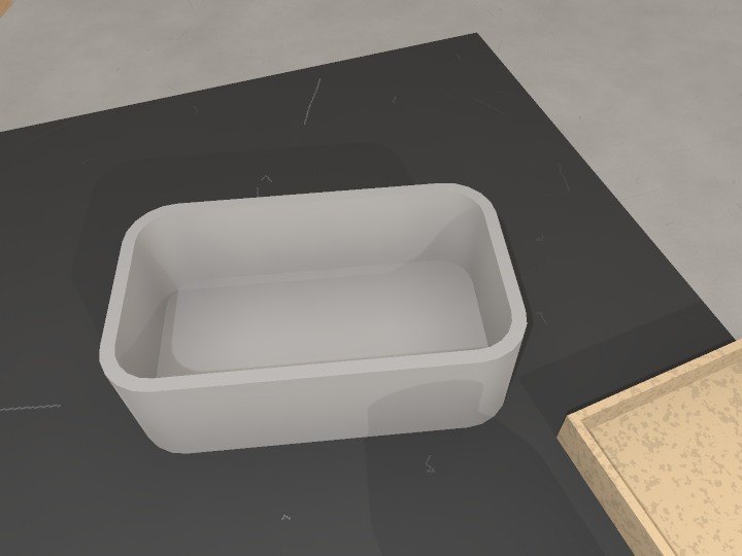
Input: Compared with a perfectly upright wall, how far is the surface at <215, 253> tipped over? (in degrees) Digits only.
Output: 0
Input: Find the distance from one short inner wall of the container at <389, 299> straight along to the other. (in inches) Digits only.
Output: 5.4
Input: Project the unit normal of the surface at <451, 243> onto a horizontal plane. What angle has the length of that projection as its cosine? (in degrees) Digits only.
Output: 0
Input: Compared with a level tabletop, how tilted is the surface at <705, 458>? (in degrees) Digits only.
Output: 0
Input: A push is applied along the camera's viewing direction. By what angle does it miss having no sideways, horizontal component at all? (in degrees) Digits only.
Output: 39
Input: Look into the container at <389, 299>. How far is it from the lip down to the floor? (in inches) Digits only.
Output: 1.7
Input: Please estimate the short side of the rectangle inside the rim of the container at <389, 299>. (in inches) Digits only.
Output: 3.0
